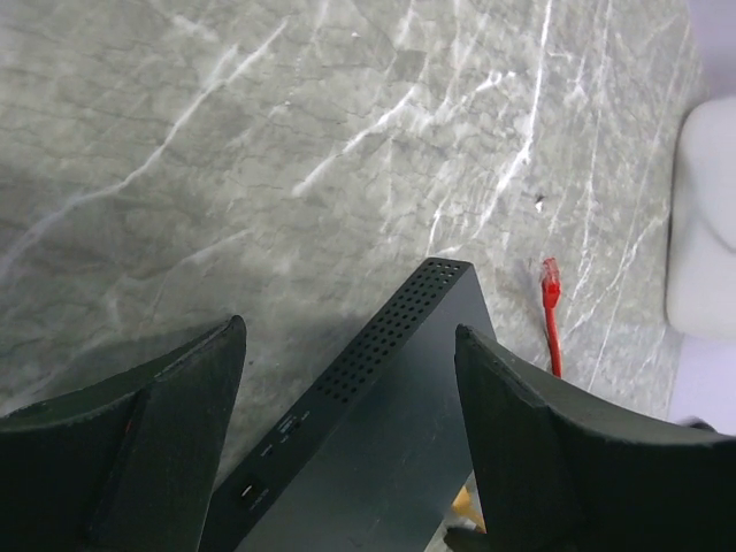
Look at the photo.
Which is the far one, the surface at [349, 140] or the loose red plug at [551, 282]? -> loose red plug at [551, 282]
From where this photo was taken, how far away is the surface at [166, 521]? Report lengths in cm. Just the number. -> 9.4
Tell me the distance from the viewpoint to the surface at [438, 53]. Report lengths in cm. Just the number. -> 20.7
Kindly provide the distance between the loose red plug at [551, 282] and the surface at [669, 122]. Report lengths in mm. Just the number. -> 353
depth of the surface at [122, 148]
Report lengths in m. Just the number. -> 0.121
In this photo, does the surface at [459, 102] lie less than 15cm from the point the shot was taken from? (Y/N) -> N
